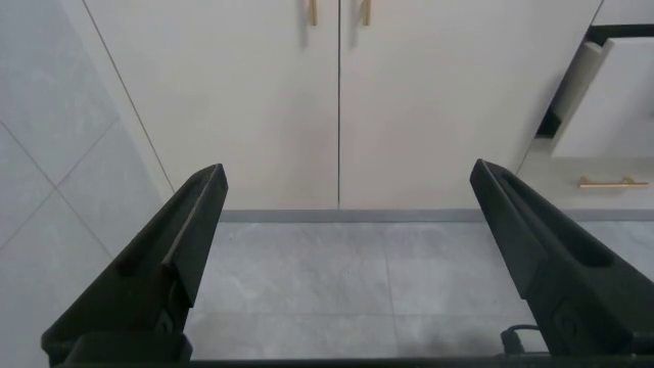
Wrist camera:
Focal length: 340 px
Query: So how far is the spot at (147, 87) from the spot at (47, 286)? I need it in centimeters.
Result: 35.9 cm
Query: Ranking the spot at (47, 286) and the spot at (418, 186) by distance from the camera, which comes out farther?
Result: the spot at (418, 186)
Query: What's the camera depth reading for the spot at (38, 60)? I need it in centimeters.
Result: 47.0 cm
Query: i need the depth for the spot at (147, 87)
I need it in centimeters.
Result: 60.6 cm
Query: the spot at (595, 90) vs the spot at (440, 207), which is further away
Result: the spot at (440, 207)
Query: Say the depth of the spot at (372, 335). I need it in centimeters.
Result: 72.8 cm
